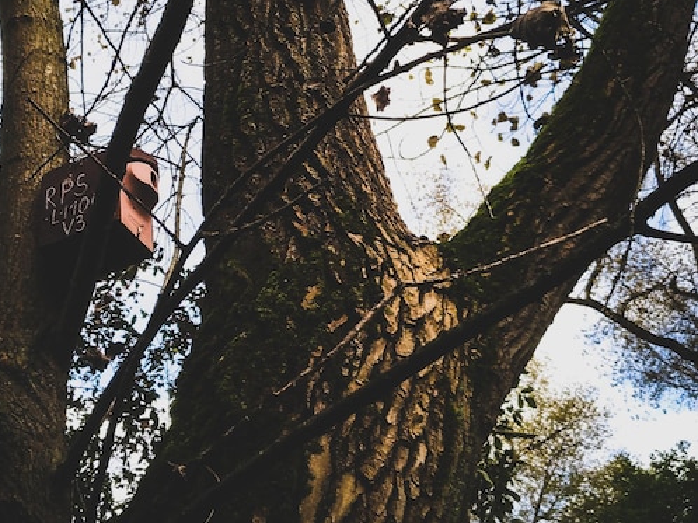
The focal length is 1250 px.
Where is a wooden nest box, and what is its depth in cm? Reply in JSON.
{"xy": [79, 202], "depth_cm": 263.4}
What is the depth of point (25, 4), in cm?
296.4
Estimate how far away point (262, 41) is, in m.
2.960
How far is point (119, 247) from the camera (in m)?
2.832
